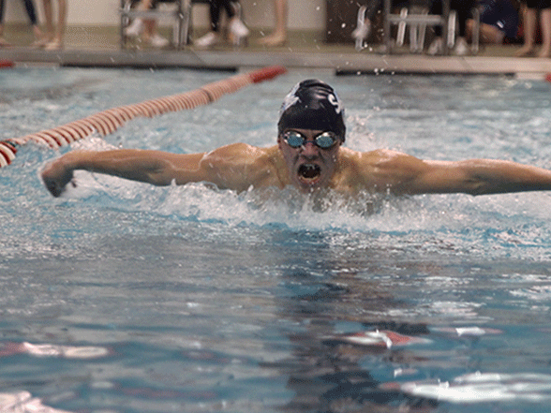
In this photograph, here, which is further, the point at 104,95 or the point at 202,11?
the point at 202,11

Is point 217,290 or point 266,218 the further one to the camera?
point 266,218

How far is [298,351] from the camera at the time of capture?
14.1 feet

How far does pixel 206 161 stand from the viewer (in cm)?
702

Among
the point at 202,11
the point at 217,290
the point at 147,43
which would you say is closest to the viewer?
the point at 217,290

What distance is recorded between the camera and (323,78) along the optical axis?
722 inches

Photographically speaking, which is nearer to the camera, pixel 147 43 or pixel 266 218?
pixel 266 218

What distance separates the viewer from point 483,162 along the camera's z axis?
6495mm

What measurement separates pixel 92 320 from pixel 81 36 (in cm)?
2038

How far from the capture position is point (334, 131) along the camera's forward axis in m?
6.72

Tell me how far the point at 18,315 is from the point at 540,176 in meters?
2.20

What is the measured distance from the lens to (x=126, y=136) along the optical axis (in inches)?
455

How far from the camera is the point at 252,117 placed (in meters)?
13.4

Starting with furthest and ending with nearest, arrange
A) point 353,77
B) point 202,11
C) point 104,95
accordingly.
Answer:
point 202,11 → point 353,77 → point 104,95

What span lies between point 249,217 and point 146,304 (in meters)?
2.04

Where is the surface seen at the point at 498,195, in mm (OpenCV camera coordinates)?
(899, -45, 7890)

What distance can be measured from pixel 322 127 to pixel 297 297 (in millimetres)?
1580

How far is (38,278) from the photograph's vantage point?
5.41 meters

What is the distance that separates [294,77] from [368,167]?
11.8 meters

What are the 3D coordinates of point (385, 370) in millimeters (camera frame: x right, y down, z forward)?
(230, 343, 4089)

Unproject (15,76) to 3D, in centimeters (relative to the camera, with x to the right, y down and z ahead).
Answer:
(-238, -119, 1791)

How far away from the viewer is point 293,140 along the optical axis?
6646 mm

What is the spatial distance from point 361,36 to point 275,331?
17320 millimetres
